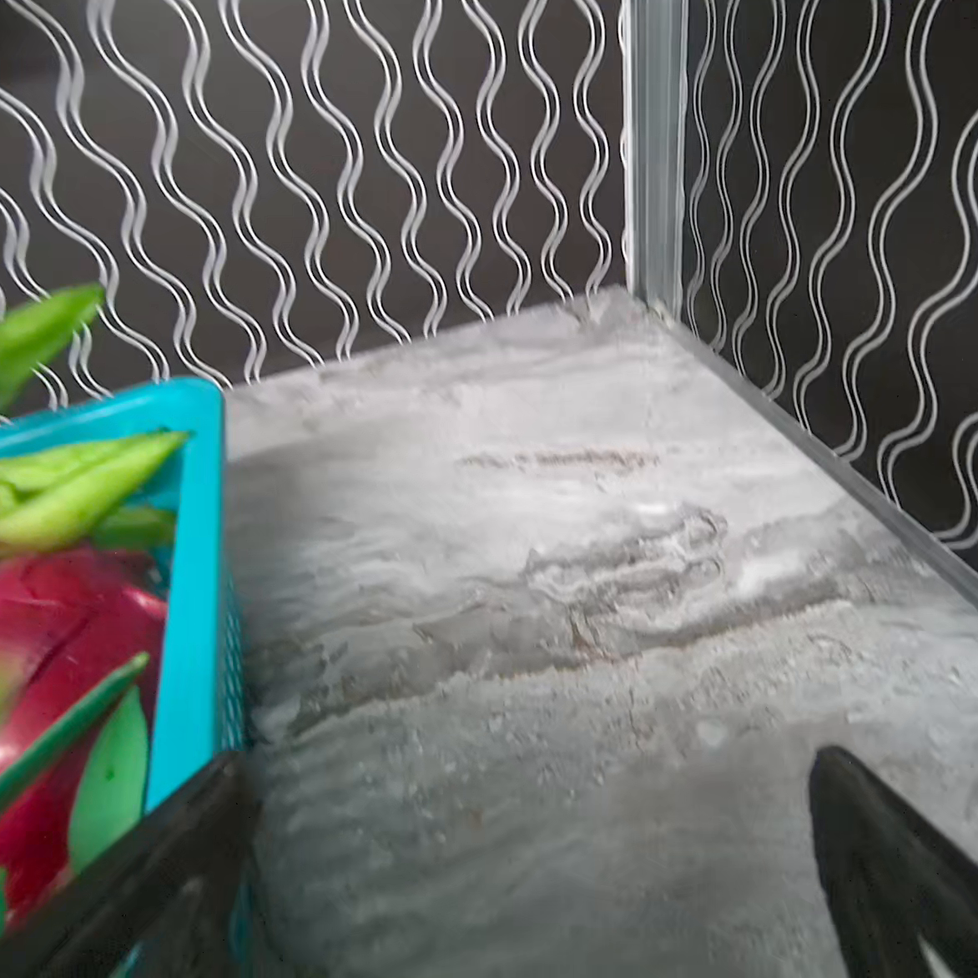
L/R of the dragon fruit near <17, 642> w.r.t. gripper - Left.
measured fingertip distance to the teal basket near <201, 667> - 11 centimeters.
the dragon fruit near <17, 642> forward offset from the jaw tips along the tool axis - 7 centimeters.
